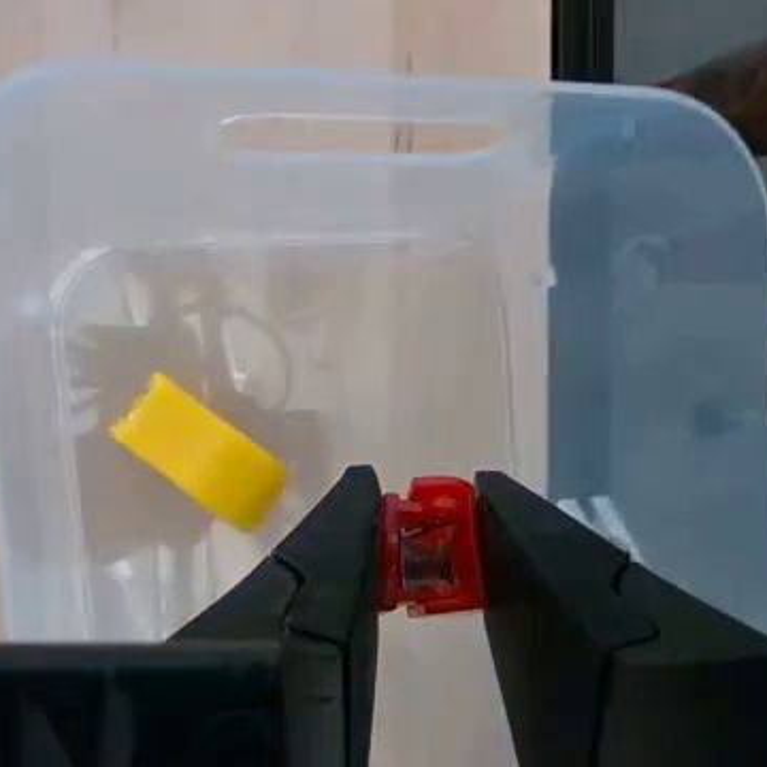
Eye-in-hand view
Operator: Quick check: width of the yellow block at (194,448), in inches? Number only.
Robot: 0.7
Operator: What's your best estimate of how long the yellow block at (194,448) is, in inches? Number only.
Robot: 1.5
